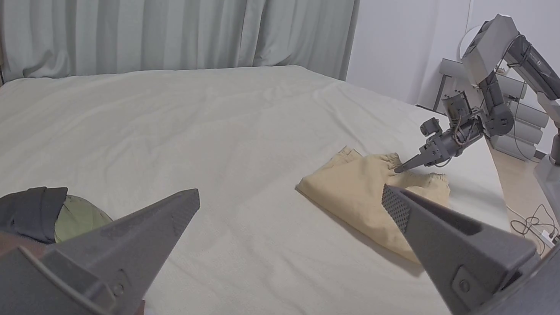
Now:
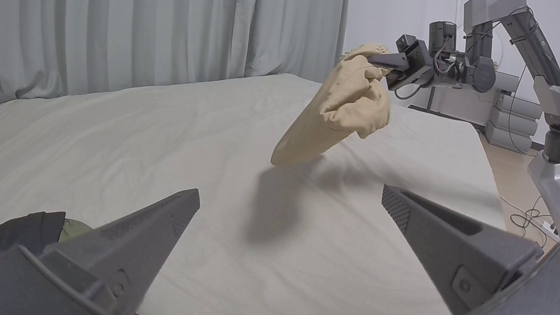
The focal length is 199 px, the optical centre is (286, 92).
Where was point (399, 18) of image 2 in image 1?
[411, 16]
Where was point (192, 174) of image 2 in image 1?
[199, 156]
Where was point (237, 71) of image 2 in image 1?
[247, 60]
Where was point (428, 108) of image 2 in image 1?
[435, 107]
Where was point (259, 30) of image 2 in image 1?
[270, 20]
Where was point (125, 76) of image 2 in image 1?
[134, 59]
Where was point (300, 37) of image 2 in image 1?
[311, 30]
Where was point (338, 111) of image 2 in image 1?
moved
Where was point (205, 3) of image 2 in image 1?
out of view
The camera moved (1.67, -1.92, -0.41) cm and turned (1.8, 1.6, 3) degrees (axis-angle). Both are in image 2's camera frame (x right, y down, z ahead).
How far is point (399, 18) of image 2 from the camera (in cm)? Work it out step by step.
Match in image 1: (411, 16)
Lens distortion: too large to triangulate
Estimated depth ≈ 180.3 cm
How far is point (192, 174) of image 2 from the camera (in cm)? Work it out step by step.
Match in image 1: (199, 156)
Lens distortion: too large to triangulate
Estimated depth ≈ 38.0 cm
